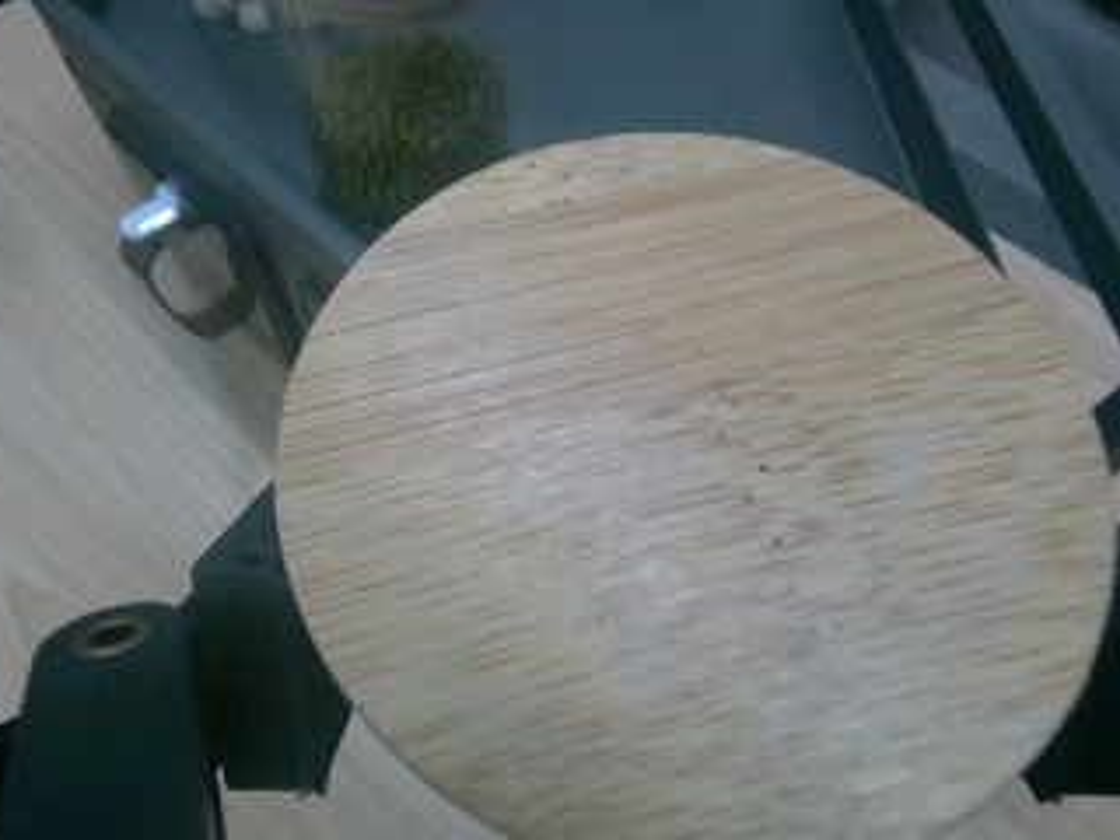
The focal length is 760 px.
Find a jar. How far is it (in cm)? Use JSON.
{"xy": [400, 75], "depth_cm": 19.2}
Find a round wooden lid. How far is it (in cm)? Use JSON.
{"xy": [698, 519], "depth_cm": 5.4}
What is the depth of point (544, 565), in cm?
5.3
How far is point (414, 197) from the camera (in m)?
0.224
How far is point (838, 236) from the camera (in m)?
0.064
